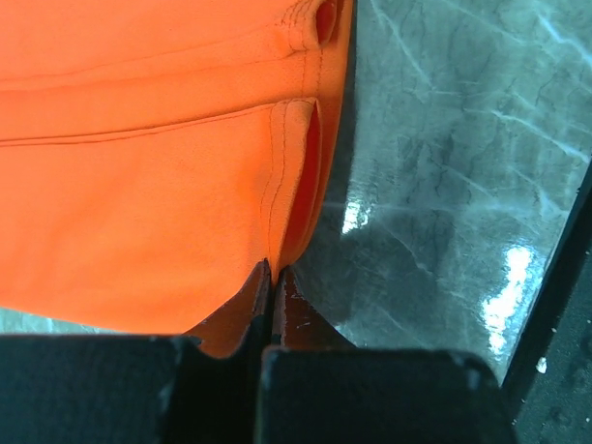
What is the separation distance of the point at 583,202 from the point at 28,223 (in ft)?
0.862

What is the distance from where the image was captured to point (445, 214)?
0.138 m

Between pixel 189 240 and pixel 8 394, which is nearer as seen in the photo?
pixel 8 394

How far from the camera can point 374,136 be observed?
145 mm

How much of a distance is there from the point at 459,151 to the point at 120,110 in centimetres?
15.2

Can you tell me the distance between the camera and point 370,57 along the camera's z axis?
0.465 feet

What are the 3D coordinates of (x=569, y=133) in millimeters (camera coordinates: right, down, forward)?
(88, -28, 121)

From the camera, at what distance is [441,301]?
0.468 feet

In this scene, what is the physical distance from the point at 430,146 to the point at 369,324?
7.4 centimetres

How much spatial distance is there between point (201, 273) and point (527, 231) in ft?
0.435

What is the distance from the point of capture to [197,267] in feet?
0.574

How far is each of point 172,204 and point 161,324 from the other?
0.061 metres

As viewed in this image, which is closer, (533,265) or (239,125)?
(533,265)

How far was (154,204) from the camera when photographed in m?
0.178

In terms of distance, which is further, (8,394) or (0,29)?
(0,29)

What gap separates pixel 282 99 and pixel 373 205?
0.181 feet

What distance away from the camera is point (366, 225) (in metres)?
0.150

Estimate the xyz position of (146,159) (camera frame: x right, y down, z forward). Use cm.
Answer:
(-7.0, -2.9, 17.5)

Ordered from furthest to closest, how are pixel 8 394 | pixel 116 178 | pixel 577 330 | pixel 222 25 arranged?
pixel 116 178 → pixel 222 25 → pixel 577 330 → pixel 8 394

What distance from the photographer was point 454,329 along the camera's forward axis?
0.467ft

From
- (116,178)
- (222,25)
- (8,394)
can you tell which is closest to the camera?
(8,394)

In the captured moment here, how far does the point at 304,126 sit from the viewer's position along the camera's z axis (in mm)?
140

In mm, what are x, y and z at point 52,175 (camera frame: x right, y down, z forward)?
(-131, -25, 201)
